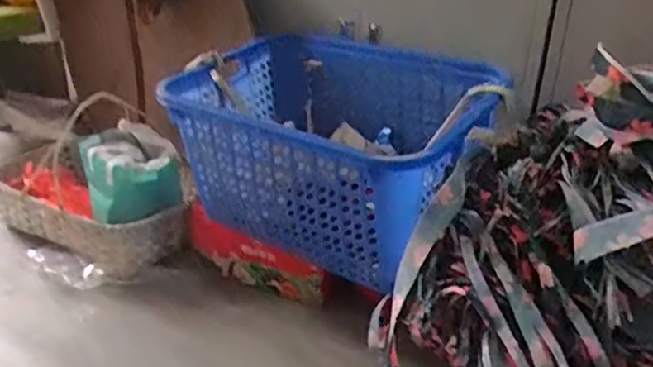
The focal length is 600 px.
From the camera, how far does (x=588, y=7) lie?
1.200 meters

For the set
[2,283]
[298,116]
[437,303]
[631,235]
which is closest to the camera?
[631,235]

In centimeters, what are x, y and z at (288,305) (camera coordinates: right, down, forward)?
(-7.8, 25.4, 126.0)

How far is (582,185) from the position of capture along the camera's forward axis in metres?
0.967

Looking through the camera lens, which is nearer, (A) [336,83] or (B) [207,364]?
(B) [207,364]

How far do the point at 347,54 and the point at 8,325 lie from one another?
38.69 inches

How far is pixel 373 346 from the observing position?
1122mm

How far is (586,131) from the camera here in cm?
100.0

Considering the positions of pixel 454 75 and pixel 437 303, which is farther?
pixel 454 75

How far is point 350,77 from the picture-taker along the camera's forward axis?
4.956 feet

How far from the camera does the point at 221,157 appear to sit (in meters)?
1.196

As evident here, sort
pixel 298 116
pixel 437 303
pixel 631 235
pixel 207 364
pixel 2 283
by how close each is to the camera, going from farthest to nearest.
pixel 298 116, pixel 2 283, pixel 207 364, pixel 437 303, pixel 631 235

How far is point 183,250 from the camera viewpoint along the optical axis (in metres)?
1.399

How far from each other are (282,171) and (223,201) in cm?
26.5

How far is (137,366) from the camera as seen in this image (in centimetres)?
120.0

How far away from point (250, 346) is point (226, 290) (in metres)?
0.173

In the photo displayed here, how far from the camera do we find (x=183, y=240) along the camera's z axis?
4.581 ft

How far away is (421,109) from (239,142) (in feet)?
1.533

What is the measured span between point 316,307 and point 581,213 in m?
0.560

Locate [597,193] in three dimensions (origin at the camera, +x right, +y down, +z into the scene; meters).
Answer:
(0.427, 0.015, 0.952)

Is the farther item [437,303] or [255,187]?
[255,187]

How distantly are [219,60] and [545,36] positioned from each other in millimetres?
687

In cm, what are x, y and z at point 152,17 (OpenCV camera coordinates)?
(-56.7, -54.0, 196.8)
